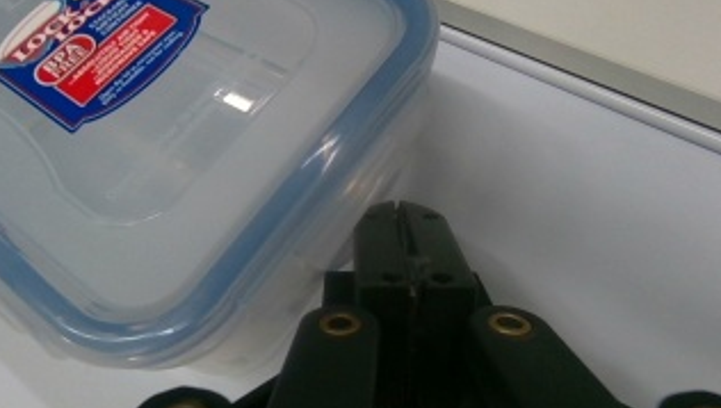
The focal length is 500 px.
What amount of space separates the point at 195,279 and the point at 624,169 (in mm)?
113

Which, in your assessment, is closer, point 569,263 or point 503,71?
point 569,263

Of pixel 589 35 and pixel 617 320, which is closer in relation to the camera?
pixel 617 320

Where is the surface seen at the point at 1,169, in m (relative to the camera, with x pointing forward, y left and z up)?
(0.090, 0.067, 0.006)

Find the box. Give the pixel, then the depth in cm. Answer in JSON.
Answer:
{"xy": [149, 121], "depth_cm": 9.1}

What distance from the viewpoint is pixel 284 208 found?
0.08m

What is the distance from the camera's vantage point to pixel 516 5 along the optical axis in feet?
0.48

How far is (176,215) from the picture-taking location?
0.08 meters

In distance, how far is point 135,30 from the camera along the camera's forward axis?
0.10m

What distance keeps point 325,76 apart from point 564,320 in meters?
0.08

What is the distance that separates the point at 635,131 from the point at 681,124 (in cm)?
1.1

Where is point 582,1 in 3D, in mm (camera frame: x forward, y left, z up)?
(145, -63, 58)

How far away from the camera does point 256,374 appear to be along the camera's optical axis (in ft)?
0.36

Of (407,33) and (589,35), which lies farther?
(589,35)

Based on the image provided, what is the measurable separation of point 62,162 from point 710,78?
150 millimetres

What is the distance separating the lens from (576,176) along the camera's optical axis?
134mm

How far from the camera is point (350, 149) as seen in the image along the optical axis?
0.290 ft

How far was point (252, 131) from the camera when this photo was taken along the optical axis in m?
0.09
